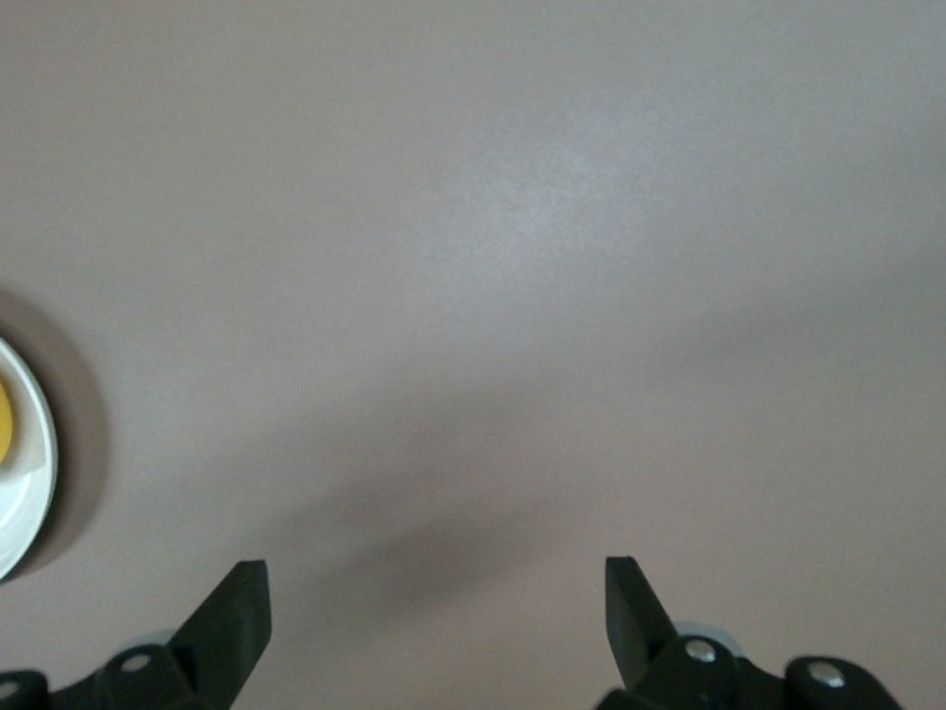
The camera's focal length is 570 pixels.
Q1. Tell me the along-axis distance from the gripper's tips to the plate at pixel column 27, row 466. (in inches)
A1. 7.0in.

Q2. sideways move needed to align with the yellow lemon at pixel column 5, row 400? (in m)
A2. Left by 0.269m.

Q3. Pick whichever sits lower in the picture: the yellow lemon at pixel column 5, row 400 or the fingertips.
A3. The fingertips.

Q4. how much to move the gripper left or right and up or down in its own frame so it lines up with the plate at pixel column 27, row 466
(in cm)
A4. Left by 25.9cm, then down by 2.7cm.

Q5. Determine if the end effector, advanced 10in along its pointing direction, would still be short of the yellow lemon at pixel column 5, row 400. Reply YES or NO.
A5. NO.

